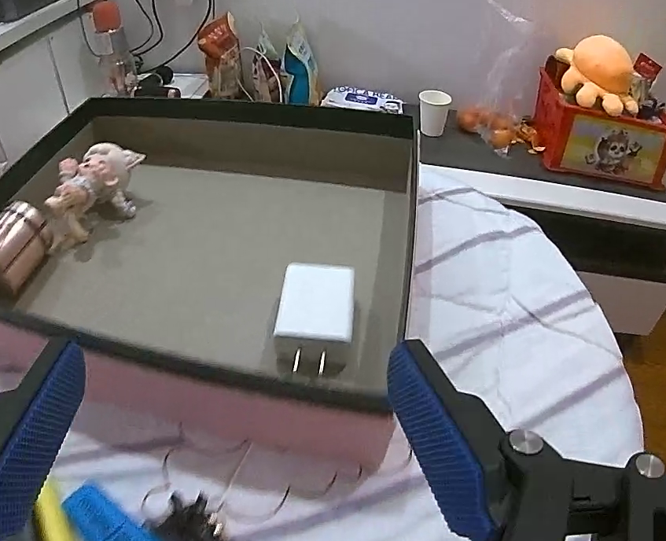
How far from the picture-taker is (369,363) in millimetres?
255

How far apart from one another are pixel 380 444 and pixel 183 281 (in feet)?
0.531

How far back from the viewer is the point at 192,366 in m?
0.188

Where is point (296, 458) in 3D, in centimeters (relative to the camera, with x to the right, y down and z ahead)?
(-1.4, 8.9, 21.7)

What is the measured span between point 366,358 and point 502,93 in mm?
969

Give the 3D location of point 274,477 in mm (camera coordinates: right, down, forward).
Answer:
(-23, 96, 209)

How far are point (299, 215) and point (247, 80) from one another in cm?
93.7

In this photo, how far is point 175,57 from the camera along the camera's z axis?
1.158 meters

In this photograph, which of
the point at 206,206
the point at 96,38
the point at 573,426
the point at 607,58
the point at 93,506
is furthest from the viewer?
the point at 96,38

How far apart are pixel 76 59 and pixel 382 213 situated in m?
1.042

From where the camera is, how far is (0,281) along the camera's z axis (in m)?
0.251

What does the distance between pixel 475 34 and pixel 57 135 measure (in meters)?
0.992

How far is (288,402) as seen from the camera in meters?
0.190

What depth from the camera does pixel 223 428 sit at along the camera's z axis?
217mm

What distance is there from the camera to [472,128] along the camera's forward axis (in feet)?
3.535

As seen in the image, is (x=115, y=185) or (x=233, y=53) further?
(x=233, y=53)

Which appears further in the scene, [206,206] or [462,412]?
[206,206]

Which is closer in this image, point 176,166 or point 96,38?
point 176,166

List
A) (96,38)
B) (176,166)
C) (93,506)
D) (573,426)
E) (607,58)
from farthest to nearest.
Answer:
1. (96,38)
2. (607,58)
3. (176,166)
4. (573,426)
5. (93,506)

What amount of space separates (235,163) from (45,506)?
29.1 cm

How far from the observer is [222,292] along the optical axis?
0.946 ft

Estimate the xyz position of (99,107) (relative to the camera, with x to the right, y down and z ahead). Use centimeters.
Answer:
(-20.0, -14.1, 36.8)

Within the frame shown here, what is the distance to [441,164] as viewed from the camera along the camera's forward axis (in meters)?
0.982
